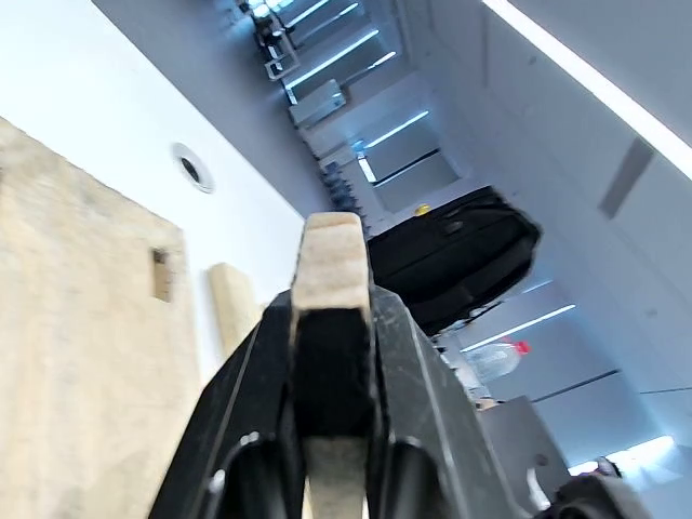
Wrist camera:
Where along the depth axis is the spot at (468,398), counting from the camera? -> 2.5 inches.
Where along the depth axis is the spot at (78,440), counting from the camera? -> 4.7 inches.
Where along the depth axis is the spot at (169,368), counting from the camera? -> 6.8 inches.
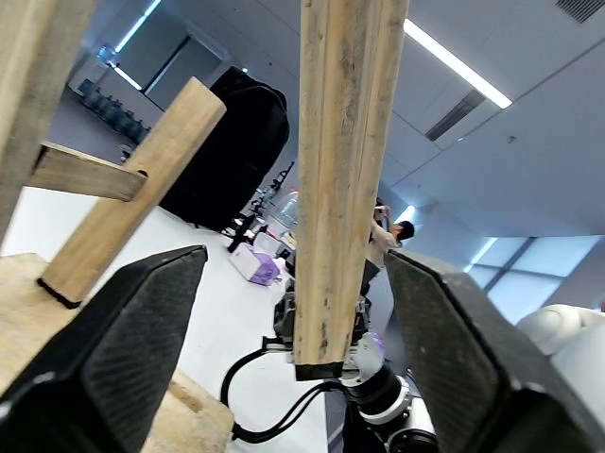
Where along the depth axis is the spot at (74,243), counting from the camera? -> 9.0 inches.
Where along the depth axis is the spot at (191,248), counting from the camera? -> 3.8 inches.
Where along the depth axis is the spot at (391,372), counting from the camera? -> 13.1 inches.
